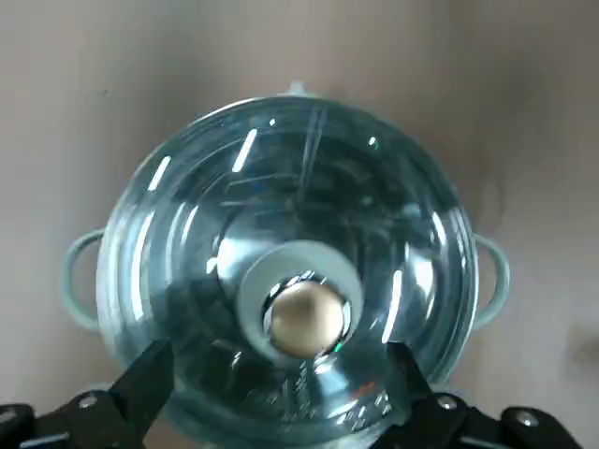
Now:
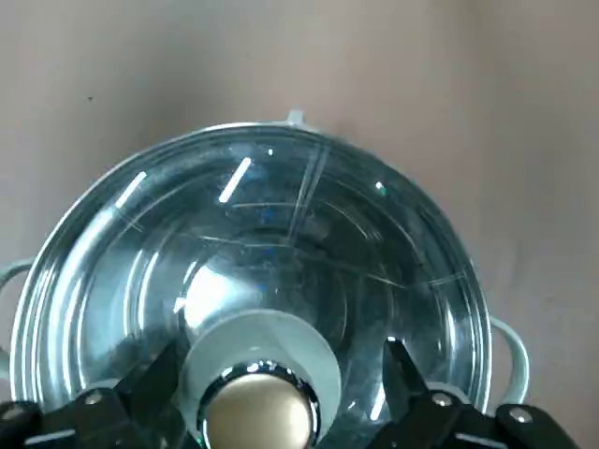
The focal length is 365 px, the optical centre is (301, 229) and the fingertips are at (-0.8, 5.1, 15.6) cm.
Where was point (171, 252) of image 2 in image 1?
[201, 218]
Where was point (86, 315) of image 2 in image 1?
[146, 270]
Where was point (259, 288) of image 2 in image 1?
[280, 239]
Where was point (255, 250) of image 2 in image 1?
[271, 208]
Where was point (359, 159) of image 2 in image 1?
[354, 117]
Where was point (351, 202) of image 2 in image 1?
[350, 155]
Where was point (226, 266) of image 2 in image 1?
[249, 225]
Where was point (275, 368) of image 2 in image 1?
[312, 276]
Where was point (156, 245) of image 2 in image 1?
[187, 215]
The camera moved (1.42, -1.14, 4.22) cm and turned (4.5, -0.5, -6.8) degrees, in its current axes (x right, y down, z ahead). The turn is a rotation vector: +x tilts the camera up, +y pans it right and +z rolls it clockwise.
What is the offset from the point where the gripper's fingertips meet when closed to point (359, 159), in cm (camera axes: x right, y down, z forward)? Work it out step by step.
Same point in image 1: (354, 117)
Lens distortion: small, but there's too little parallax to triangulate reliably
Estimated depth: about 18.8 cm
Right of the camera = (x - centre x) * depth / focal length = (359 - 301) * 18.8 / 365 = 3.0 cm
Down from the camera = (y - centre y) * depth / focal length = (159 - 229) * 18.8 / 365 = -3.6 cm
Offset = (right, down, depth) - fingertips = (3.0, -3.6, 18.8) - (-0.8, 5.1, 15.6) = (3.8, -8.7, 3.2) cm
Would the fingertips close on that exact spot? no
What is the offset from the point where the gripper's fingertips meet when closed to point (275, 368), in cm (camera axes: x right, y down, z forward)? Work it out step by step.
Same point in image 1: (312, 276)
Lens distortion: small
Without the rotation = (312, 276) rotated by (-4.5, 0.5, 6.8) degrees = (308, 307)
Shift in y = 307 - 368 = -61 px
Pixels from centre = 307 - 229 = 78 px
Depth = (focal length * move down - pixels from centre * move ahead) / shift = (365 * (-1.14) - 78 * 4.22) / (-61) = (-416.1 - 329.16) / (-61) = -745.26 / (-61) = 12.2 cm
Right of the camera = (x - centre x) * depth / focal length = (275 - 301) * 12.2 / 365 = -0.9 cm
Down from the camera = (y - centre y) * depth / focal length = (368 - 229) * 12.2 / 365 = 4.6 cm
Offset = (right, down, depth) - fingertips = (-0.9, 4.6, 12.2) - (-0.8, 5.1, 15.6) = (-0.1, -0.5, -3.4) cm
Would the fingertips close on that exact spot? maybe
